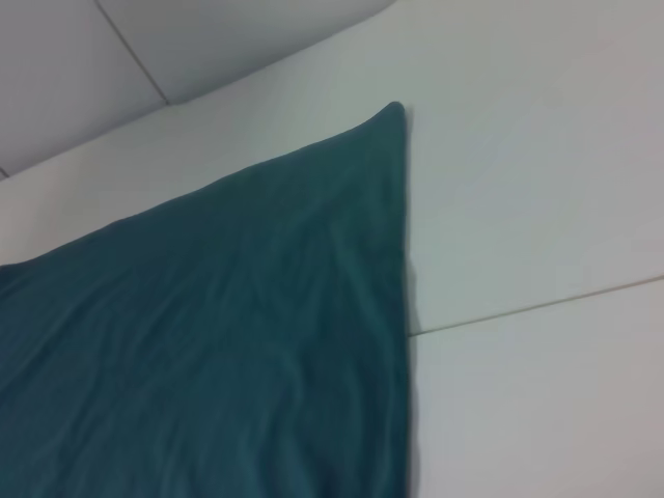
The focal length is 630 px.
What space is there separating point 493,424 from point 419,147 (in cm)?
28.4

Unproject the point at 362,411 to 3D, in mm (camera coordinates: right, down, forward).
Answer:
(14, 89, 350)

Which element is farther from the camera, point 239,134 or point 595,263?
point 239,134

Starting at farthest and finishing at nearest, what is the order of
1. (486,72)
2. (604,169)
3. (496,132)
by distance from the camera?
1. (486,72)
2. (496,132)
3. (604,169)

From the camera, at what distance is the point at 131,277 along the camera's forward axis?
1.982 feet

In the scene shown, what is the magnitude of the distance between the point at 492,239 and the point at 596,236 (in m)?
0.064

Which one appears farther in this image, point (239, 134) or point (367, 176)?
point (239, 134)

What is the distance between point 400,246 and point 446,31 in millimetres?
342

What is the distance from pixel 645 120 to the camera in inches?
16.80

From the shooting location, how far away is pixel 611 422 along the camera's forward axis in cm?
28.4

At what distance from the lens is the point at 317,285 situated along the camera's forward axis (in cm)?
45.6

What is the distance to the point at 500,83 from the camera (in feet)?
1.808

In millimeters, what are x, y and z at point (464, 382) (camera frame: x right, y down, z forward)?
(67, 70, 336)

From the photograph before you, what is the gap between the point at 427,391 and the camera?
342 mm

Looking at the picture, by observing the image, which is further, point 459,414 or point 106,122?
point 106,122

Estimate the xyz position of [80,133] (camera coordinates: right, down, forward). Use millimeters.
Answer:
(-413, -190, 1018)

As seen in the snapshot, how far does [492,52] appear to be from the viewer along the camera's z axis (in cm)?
60.2

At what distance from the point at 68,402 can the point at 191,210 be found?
0.763 ft

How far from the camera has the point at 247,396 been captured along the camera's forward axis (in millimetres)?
403

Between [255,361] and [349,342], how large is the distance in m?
0.071

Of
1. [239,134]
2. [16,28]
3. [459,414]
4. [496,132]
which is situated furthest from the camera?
[16,28]

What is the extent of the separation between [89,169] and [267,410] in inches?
25.90

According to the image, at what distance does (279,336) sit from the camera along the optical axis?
43.3 centimetres
